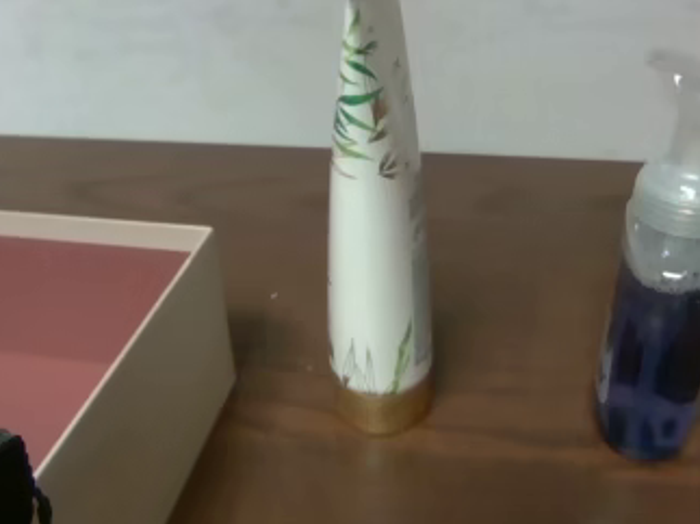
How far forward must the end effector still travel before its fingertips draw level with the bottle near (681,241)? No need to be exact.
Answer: about 169 mm
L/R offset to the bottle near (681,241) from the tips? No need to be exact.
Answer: 120 mm to the right
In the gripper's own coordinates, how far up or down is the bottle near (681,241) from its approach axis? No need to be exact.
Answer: 39 mm down
